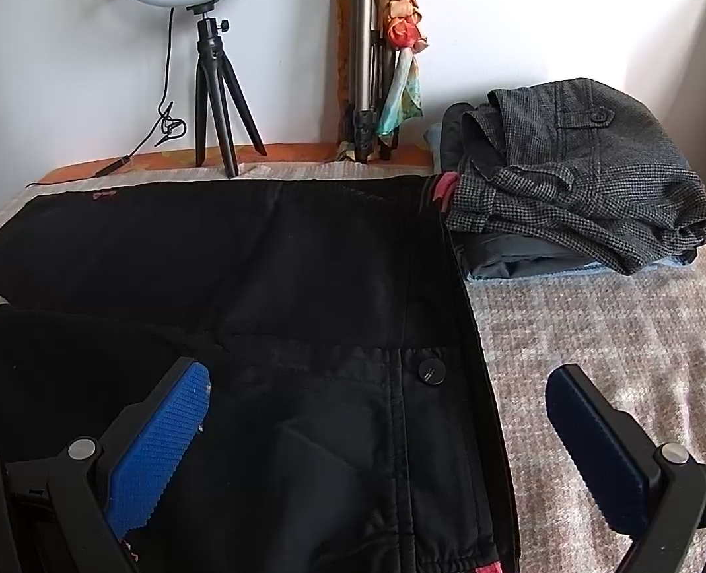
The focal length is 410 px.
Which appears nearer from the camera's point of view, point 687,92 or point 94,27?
point 687,92

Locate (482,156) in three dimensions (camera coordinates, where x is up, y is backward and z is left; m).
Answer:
(0.123, -0.361, -0.123)

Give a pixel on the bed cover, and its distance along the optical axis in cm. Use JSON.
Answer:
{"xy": [670, 360], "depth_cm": 23.3}

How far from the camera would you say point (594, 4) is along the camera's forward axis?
1.195 ft

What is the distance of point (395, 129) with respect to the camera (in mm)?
484

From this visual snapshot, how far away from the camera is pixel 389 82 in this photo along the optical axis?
0.437m

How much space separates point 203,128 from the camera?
1.643 feet

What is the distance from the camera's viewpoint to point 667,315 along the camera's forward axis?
0.266 m

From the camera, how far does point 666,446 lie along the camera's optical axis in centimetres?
6.1

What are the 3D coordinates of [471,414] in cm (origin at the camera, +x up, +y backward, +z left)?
(-7.4, -21.9, -6.6)

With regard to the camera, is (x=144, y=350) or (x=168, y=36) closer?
(x=144, y=350)

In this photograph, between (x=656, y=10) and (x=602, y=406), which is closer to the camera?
(x=602, y=406)

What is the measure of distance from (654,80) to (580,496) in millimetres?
561

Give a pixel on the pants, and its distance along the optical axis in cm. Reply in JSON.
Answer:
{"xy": [254, 281], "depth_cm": 31.9}

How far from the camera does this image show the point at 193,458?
0.195 m

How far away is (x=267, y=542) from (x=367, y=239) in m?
0.257

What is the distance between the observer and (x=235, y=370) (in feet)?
0.779

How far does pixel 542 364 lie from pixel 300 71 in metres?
0.472

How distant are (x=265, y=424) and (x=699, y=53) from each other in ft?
2.305

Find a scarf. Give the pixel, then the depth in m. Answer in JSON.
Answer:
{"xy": [403, 33], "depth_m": 0.385}
